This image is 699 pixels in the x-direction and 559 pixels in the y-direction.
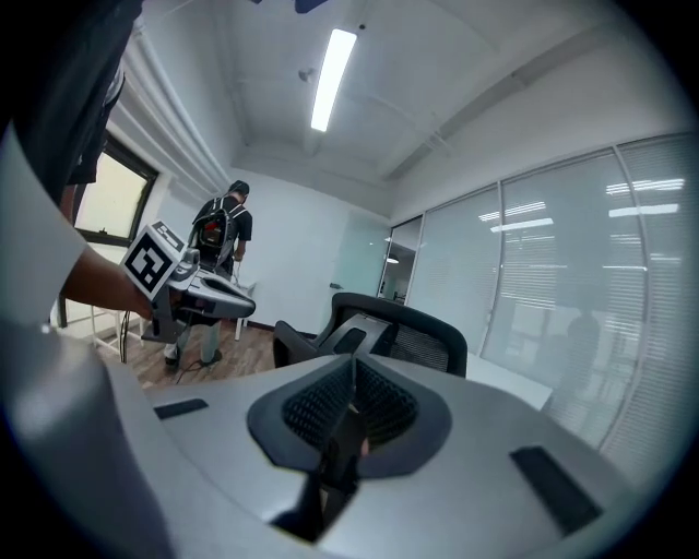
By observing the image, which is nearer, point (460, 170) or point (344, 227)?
point (460, 170)

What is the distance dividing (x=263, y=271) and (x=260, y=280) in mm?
142

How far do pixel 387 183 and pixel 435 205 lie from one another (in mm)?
1261

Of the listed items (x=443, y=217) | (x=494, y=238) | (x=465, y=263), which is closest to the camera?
(x=494, y=238)

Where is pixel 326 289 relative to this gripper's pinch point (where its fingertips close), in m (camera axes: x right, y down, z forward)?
(-0.355, 0.136, 2.440)

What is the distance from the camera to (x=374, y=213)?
8.699ft

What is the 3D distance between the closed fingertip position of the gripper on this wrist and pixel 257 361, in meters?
1.972

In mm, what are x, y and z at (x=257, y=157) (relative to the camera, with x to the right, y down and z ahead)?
(-1551, -2030, 2195)

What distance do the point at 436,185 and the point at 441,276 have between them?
1.218 meters

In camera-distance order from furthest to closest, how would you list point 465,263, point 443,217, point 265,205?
point 265,205
point 443,217
point 465,263

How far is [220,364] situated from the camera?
1.272m

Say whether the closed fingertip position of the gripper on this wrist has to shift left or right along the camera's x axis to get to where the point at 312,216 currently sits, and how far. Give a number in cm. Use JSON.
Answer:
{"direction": "left", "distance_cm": 55.6}

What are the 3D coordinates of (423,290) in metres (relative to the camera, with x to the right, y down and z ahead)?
(0.835, 0.148, 1.757)

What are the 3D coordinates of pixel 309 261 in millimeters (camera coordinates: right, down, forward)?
(-604, -250, 2462)

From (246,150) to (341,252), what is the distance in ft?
8.186

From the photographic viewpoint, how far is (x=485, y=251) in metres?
1.128

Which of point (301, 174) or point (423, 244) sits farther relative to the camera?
point (301, 174)

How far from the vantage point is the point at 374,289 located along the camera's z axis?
2.734 m

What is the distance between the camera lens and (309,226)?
7.982 ft

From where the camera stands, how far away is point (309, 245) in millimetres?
2446

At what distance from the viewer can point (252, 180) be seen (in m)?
2.187

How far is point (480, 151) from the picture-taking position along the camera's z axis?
1.174 metres

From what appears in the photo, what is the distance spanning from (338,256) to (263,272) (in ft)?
3.825

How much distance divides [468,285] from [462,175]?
121.7cm

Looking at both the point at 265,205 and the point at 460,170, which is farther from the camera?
the point at 265,205

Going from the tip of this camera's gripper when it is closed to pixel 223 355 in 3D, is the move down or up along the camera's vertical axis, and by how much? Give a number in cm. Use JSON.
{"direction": "down", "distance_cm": 78.6}

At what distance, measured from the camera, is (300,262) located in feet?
7.981
